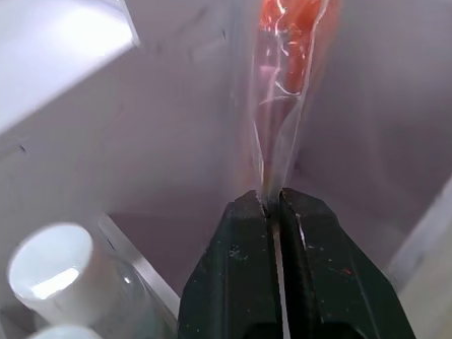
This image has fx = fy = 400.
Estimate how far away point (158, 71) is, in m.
0.15
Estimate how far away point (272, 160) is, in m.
0.09
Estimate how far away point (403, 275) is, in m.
0.07
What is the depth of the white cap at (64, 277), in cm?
9.7
